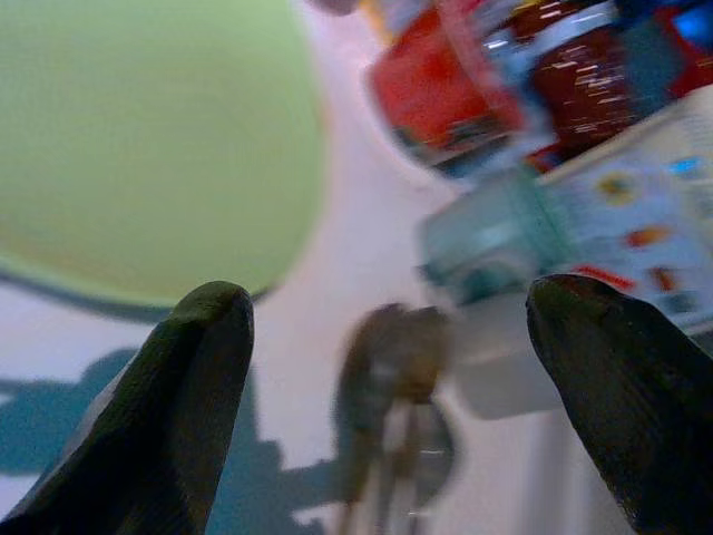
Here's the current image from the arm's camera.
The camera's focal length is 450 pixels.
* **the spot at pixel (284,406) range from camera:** 17.4 centimeters
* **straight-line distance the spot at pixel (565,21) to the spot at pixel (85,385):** 42.9 centimeters
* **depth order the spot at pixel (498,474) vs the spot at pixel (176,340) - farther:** the spot at pixel (498,474)
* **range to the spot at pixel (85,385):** 12.5 centimeters
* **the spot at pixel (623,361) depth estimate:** 6.8 centimeters
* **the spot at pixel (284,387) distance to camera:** 17.7 centimeters
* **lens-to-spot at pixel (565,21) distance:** 37.7 centimeters
